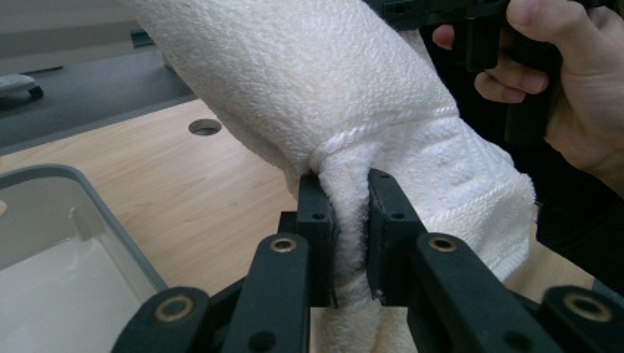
Input: How far does the towel at [398, 94] sit from pixel [117, 303] in meters?
Output: ~0.293 meters
Input: between the towel at [398, 94] and pixel [573, 61] which is further from camera
Output: pixel [573, 61]
Input: Need to know the nearer one: pixel [162, 93] or pixel [72, 324].
Output: pixel [72, 324]
Input: How far from the camera would you say pixel [218, 150] is in meters?
Output: ~0.456 meters
Input: Would you say pixel [117, 303] or pixel [134, 221] is farther from the camera?
Output: pixel [134, 221]
Input: Pixel [75, 52]: more than 0.5 meters from the lens or not?
Output: yes
